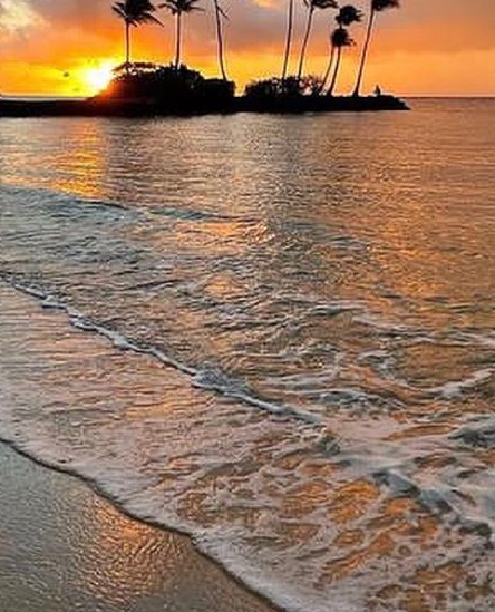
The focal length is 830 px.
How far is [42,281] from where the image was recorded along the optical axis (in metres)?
9.18

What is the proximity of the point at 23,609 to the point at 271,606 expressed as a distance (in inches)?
34.2

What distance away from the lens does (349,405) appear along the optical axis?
17.6ft

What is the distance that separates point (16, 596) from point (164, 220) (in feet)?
37.2

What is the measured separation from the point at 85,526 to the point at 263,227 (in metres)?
9.95

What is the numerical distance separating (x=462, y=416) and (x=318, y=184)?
15.6 meters

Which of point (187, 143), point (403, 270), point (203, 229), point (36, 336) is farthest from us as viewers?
point (187, 143)

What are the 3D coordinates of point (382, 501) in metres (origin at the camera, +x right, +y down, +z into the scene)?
(0.65, 0.92, 4.02)

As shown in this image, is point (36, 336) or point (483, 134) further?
point (483, 134)

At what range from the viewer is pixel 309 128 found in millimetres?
56313

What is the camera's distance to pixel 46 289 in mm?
8795

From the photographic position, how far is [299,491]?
411cm

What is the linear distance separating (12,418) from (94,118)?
66.9 m

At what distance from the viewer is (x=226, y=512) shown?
3.85m

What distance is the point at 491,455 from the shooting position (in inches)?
180

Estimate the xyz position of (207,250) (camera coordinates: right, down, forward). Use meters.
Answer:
(-0.54, -0.77, 11.24)

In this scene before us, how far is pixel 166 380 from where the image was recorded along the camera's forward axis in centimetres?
587

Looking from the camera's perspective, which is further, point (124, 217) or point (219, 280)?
point (124, 217)

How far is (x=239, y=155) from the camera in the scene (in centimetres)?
3022

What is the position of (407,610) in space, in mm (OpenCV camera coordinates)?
(582, 1100, 3091)

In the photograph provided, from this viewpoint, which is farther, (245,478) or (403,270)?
(403,270)

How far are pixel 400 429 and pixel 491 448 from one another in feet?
1.76

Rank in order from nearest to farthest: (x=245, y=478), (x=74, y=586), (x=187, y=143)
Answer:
(x=74, y=586)
(x=245, y=478)
(x=187, y=143)
